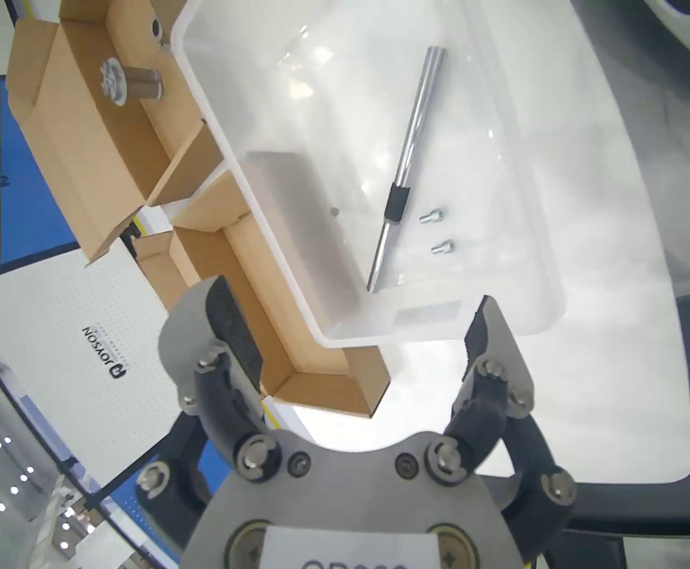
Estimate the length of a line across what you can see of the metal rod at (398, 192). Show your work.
Physical size ≈ 22.8 cm
Opposite edges: (372, 292), (437, 46)
Size in the image = √((437 - 372)² + (292 - 46)²) = 254 px
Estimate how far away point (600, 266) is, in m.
0.201
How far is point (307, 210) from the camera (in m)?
0.287
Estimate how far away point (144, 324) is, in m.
1.835
